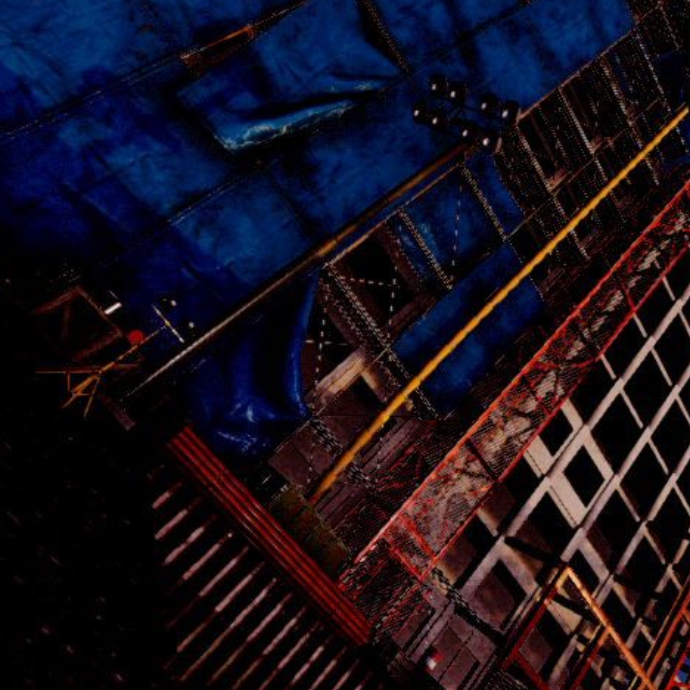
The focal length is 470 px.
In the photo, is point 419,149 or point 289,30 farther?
point 419,149

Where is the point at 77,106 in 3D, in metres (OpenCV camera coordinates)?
(-7.77, -6.99, 14.75)

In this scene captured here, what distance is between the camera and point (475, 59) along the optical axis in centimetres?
2073

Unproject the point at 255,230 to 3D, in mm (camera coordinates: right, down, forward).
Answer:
(-2996, -3927, 16641)

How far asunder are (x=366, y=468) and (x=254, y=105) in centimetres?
1432

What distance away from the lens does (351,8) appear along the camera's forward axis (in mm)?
18225

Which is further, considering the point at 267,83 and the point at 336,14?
the point at 336,14

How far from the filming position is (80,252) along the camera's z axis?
576 inches

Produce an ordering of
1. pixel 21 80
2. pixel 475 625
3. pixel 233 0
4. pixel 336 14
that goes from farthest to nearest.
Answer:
pixel 475 625 → pixel 336 14 → pixel 233 0 → pixel 21 80

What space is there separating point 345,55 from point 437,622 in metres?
24.1

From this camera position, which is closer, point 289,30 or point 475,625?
point 289,30

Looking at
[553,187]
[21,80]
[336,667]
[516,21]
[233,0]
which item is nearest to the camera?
[336,667]

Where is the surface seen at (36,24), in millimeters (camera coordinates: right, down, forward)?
(-8704, -9126, 14436)

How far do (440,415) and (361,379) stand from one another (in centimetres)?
367

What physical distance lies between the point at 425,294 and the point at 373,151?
6.48 metres

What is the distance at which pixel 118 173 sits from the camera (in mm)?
15098

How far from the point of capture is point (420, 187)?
63.5 ft

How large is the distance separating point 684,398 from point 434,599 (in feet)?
85.9

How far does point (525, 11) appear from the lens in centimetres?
2207

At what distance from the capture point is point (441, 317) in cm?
1953

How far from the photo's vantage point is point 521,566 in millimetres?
23191

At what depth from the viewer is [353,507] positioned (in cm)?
1932

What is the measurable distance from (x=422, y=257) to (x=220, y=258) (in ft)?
27.5
